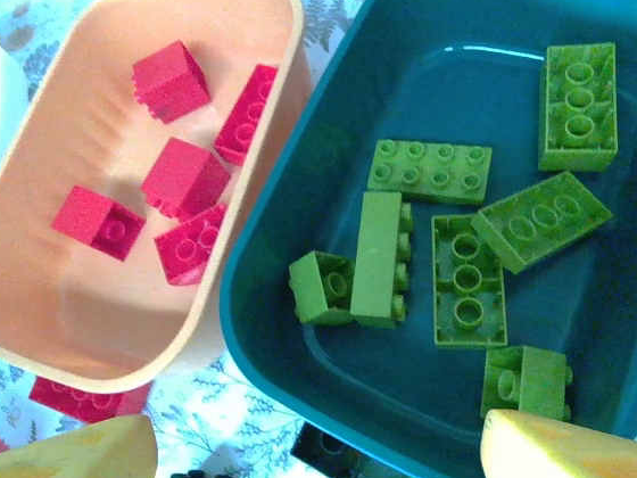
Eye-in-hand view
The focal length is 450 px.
The long red plastic brick at <89, 408>: still ahead of the fingertips after they advance 0.2 m in the direction they face? Answer: no
What's the remaining forward stroke to the orange tub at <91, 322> in m? A rough figure will do. Answer: 0.17 m
In the left-right direction, how far is the long red plastic brick at <89, 408> from the fingers in m? A rough figure will do. Answer: left: 0.13 m
